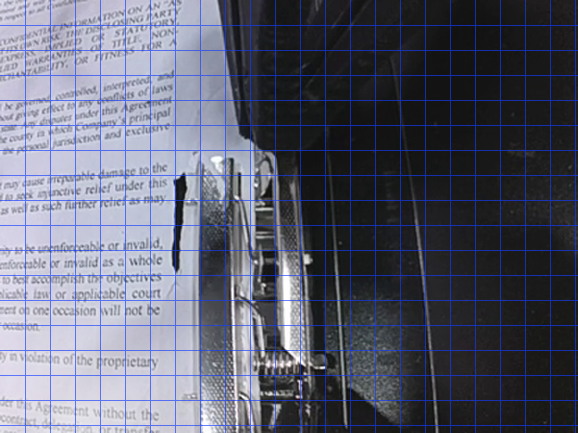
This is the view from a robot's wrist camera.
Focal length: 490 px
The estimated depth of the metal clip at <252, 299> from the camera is 4.4 inches.
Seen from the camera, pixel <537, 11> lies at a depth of 4.9 inches.
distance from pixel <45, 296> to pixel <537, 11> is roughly 6.5 inches
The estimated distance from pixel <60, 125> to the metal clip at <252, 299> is 3.4 inches.
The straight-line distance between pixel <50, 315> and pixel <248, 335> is 2.2 inches.
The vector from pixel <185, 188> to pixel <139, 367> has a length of 1.9 inches.
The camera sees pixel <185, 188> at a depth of 5.0 inches.
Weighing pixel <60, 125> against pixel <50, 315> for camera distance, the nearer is pixel <50, 315>.
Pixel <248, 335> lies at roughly 4.3 inches from the camera.
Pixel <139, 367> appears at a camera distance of 4.4 inches.
